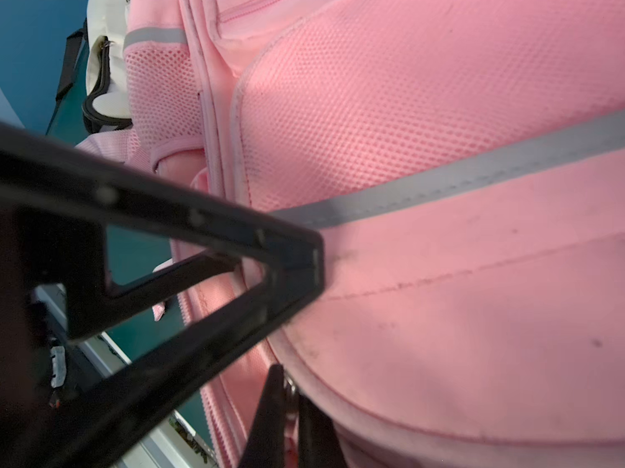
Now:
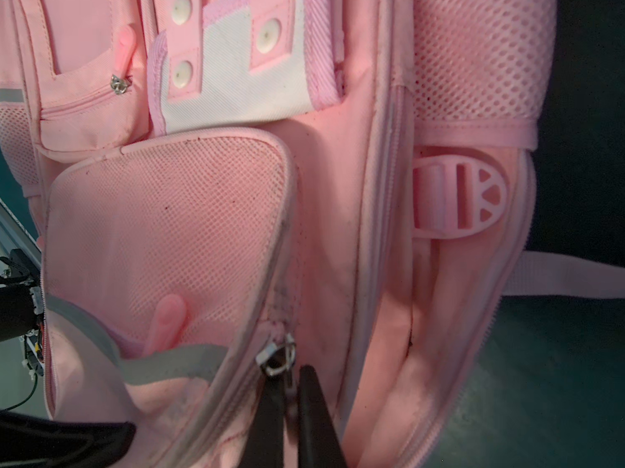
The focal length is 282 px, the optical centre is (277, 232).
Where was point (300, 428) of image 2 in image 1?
on the gripper
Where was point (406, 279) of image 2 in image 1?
out of view
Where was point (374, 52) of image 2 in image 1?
out of view
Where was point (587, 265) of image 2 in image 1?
out of view
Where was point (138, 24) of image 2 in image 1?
out of view
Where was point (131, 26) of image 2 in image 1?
out of view
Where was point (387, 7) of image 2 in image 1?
out of view
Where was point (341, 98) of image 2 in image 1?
out of view
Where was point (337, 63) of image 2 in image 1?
out of view
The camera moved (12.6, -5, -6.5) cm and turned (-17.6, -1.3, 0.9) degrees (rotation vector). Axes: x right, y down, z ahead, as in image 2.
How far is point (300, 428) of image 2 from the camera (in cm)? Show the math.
Match in image 1: it moves with the camera, so can't triangulate
Estimated depth ≈ 6.9 cm
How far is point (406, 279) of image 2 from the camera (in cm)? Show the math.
Match in image 1: out of view, so can't triangulate
Estimated depth ≈ 11.7 cm
